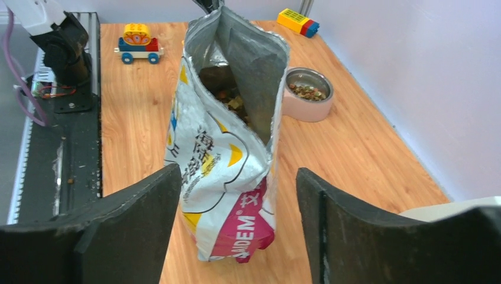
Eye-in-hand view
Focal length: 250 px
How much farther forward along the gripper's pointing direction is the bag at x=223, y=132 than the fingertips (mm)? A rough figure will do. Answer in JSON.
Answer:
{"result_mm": 75}
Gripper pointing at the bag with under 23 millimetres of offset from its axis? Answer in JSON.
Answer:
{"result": false}
